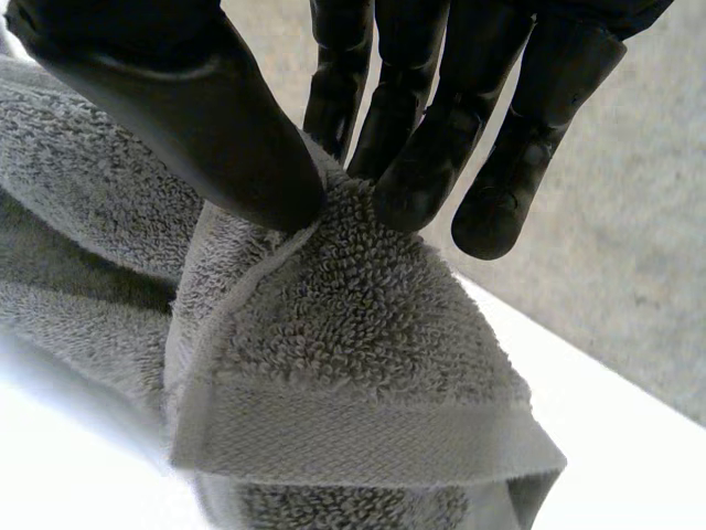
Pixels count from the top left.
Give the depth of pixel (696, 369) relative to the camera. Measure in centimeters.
56.1 centimetres
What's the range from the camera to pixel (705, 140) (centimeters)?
51.1 centimetres
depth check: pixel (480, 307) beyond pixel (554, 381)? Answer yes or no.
Yes
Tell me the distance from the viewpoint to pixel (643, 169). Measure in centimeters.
54.8 centimetres
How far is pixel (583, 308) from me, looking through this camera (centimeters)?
61.9 centimetres
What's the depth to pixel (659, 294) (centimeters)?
56.6 centimetres
